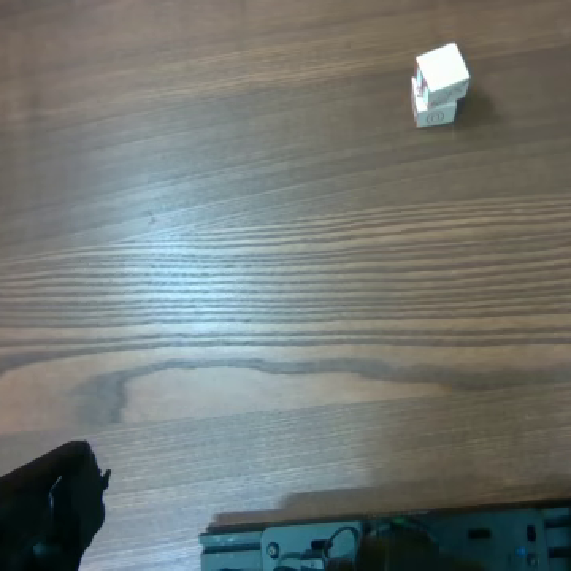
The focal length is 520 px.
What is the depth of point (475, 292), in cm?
40.0
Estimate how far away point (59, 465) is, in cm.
8.3
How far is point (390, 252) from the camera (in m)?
0.411
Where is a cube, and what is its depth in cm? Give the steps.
Pixel: (440, 72)
Edges: (432, 50), (452, 101)
Span in the image = sqrt((452 - 432)^2 + (101 - 50)^2) = 55 px
Real span ≈ 3.7 cm
Depth = focal length * real span / span in the image = 520 * 3.7 / 55 = 35.0 cm
